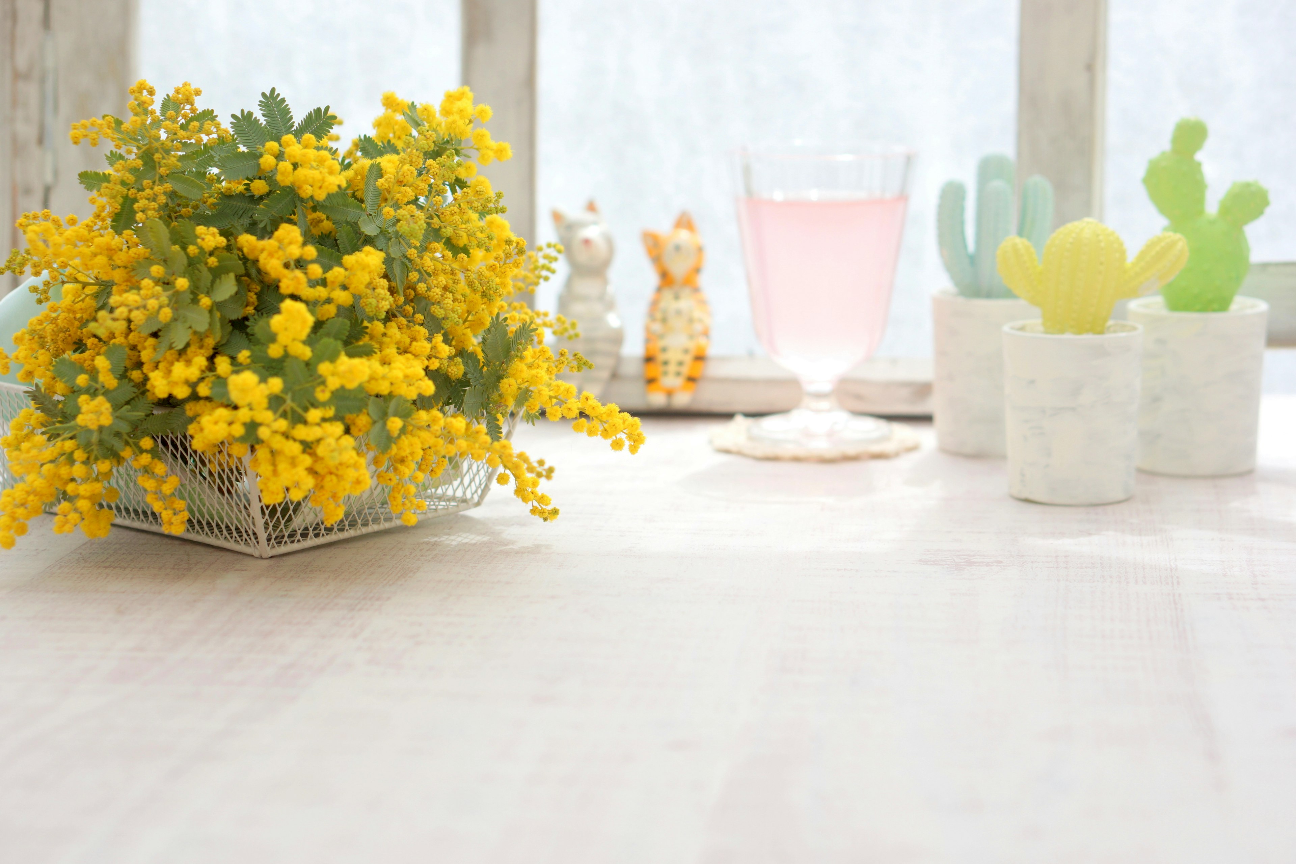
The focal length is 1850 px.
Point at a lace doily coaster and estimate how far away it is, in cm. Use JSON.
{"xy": [810, 454], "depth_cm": 89.4}
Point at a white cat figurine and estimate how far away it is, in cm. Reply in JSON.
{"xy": [590, 294], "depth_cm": 96.9}
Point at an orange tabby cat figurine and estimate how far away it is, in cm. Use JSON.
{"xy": [675, 316], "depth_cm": 97.6}
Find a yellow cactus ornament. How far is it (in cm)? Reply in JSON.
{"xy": [1086, 273], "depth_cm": 80.3}
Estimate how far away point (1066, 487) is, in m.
0.811
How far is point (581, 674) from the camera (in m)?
0.649
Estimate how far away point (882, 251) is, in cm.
90.9
